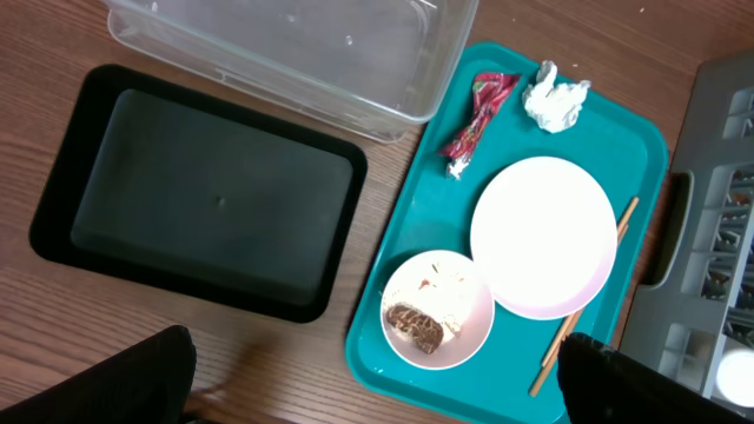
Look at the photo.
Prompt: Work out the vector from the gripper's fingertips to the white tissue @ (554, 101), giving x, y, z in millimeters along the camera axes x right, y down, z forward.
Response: (200, -159, 334)

